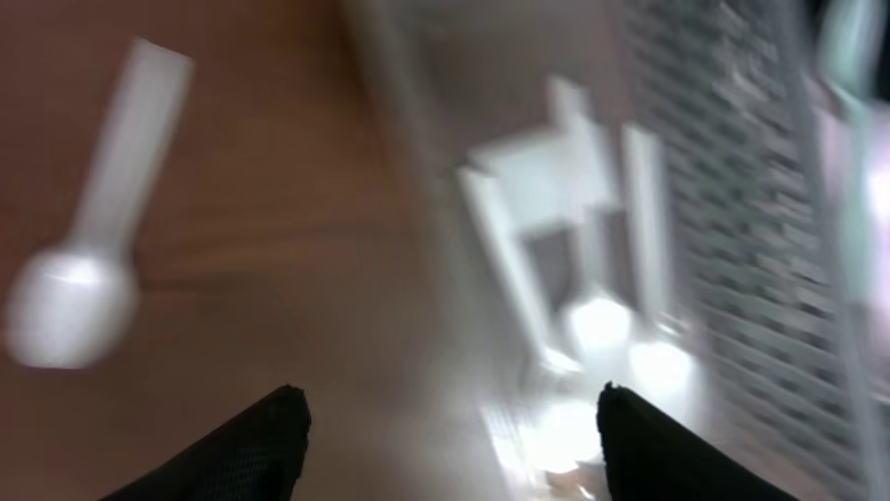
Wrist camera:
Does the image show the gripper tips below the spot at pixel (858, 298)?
yes
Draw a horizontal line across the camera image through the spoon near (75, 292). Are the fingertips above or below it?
below
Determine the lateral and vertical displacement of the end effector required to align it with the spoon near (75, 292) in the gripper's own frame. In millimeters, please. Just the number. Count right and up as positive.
[-185, -44]
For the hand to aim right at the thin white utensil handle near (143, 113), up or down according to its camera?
up
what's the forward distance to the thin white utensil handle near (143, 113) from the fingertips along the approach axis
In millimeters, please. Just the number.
157
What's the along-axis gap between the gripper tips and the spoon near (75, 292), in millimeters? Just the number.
119
